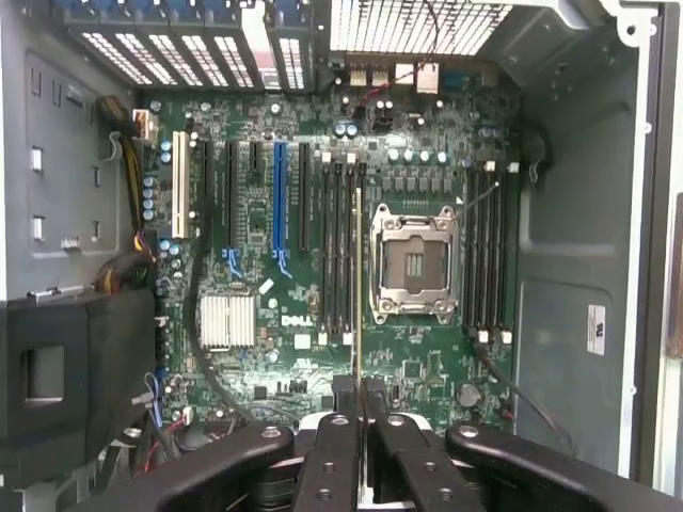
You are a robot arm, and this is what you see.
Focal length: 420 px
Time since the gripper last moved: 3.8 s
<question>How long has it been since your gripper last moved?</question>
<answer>My gripper last moved 3.8 seconds ago.</answer>
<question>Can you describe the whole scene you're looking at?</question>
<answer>I'm looking into an open computer case with a green Dell circuit board full of slots, connectors and small components. A square metal frame sits right of the middle with long dark slots on both sides, and a black plastic housing is at the lower left. My dark gripper reaches in from the bottom edge.</answer>
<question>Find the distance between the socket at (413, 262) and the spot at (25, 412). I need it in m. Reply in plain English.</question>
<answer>approx 0.283 m</answer>
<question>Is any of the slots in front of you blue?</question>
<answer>Yes, one is blue.</answer>
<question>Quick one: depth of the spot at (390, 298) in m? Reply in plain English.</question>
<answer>The camera is 0.362 m from the spot at (390, 298).</answer>
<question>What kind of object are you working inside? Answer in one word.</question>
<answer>Computer</answer>
